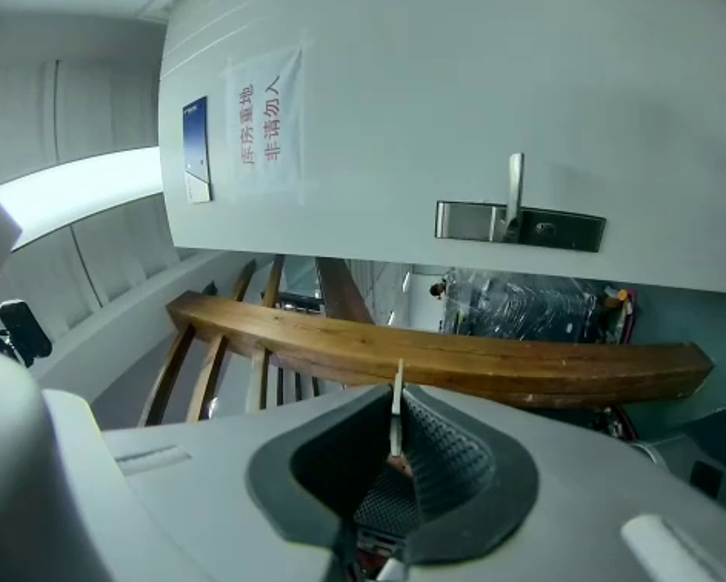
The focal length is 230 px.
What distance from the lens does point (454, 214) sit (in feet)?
1.29

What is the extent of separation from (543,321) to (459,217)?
104.3 cm

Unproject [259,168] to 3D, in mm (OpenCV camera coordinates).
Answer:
(-252, -279, 497)

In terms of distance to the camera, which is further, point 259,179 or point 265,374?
point 265,374

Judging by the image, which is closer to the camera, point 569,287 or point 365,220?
point 365,220

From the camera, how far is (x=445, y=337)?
27.55 inches

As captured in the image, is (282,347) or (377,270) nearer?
(282,347)

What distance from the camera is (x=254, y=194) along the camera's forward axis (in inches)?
20.95

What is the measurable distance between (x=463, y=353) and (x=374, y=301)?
11.911 ft

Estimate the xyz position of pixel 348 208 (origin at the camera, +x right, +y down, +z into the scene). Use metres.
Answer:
(-0.034, -0.170, 0.469)

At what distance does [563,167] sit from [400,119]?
317 millimetres

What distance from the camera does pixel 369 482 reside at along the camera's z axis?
91 millimetres

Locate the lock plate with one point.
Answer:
(519, 225)

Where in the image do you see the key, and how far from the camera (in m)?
[397, 396], 0.102 m

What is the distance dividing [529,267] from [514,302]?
0.84 m

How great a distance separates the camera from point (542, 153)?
292mm

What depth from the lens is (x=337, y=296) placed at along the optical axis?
1306 mm

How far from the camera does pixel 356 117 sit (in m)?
0.38

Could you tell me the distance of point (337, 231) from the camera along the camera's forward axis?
1.641 feet
